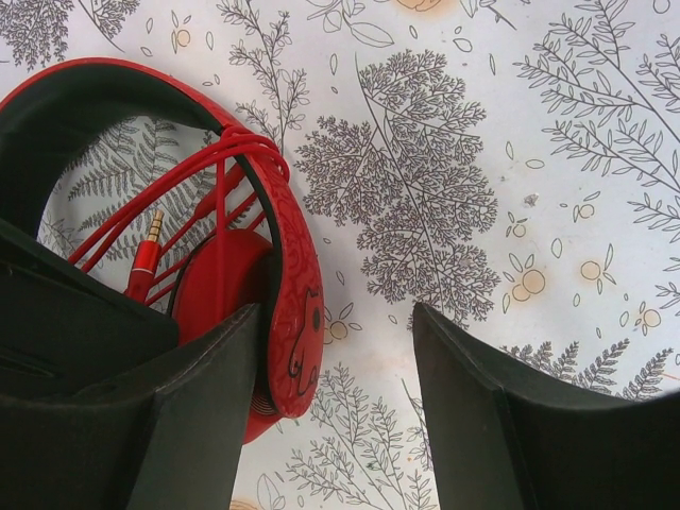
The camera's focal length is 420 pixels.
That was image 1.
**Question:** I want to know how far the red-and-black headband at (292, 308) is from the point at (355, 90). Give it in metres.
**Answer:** 0.104

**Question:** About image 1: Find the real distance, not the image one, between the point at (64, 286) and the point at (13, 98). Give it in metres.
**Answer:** 0.135

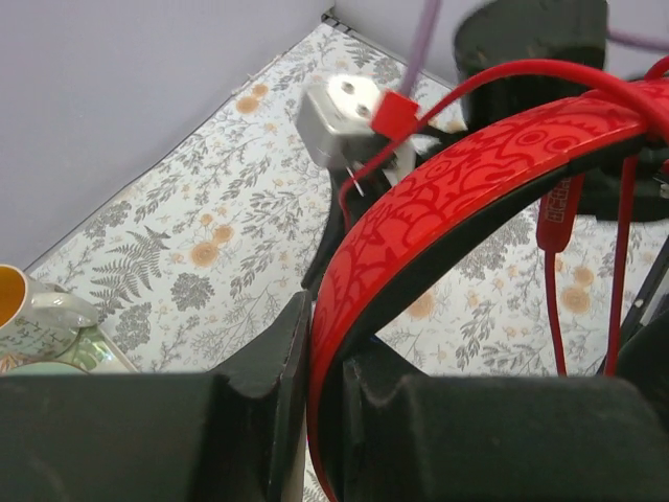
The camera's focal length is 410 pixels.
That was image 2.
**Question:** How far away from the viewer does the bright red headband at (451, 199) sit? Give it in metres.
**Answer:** 0.082

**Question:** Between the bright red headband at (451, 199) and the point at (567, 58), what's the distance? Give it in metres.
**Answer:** 0.157

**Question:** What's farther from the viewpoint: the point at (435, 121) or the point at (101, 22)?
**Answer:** point at (435, 121)

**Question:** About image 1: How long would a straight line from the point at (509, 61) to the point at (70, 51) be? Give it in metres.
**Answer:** 0.217

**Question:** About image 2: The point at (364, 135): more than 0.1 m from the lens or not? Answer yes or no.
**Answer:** yes

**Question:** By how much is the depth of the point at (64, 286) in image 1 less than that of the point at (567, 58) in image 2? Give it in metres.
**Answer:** 0.087

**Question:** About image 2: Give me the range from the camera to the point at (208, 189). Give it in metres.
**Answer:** 0.653

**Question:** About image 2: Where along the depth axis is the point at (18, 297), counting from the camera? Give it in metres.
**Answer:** 0.497

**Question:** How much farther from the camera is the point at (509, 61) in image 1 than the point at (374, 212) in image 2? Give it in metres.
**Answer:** 0.075

